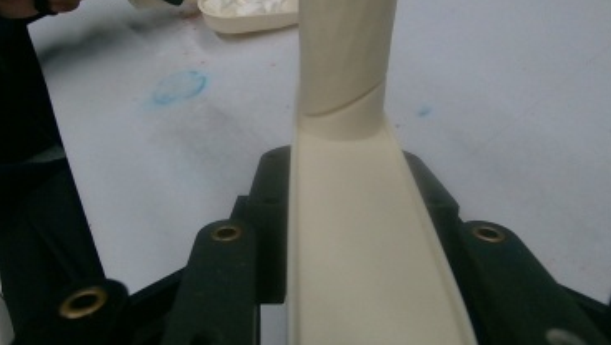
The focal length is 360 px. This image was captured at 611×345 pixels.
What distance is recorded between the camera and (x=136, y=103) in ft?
1.03

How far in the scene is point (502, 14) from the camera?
30.7cm

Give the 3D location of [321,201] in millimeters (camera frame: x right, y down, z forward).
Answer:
(4, 7, 83)

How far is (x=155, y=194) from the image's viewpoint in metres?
0.24

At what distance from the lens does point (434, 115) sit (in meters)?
0.25

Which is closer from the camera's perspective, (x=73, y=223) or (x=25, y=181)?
(x=73, y=223)

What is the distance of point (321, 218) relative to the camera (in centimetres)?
8.0

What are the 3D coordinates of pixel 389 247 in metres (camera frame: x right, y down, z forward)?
(0.017, 0.015, 0.073)

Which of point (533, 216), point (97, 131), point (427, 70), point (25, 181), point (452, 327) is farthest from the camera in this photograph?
point (25, 181)

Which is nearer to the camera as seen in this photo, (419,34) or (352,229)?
(352,229)

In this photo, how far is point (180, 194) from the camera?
24.1 cm

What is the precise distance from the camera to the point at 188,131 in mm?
279

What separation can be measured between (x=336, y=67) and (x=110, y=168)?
238 millimetres

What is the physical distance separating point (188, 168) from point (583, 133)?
0.26 metres

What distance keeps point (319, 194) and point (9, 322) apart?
26.7 cm

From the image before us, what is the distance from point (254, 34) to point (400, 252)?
32.8cm

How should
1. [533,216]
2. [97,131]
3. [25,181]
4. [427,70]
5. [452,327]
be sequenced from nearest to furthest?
1. [452,327]
2. [533,216]
3. [427,70]
4. [97,131]
5. [25,181]

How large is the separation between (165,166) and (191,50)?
150 mm

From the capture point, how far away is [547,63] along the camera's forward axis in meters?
0.26

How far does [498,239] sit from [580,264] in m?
0.14

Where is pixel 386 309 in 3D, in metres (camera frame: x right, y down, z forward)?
(0.014, 0.024, 0.063)

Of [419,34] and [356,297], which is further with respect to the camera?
[419,34]

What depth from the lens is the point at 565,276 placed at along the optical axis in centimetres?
17.0
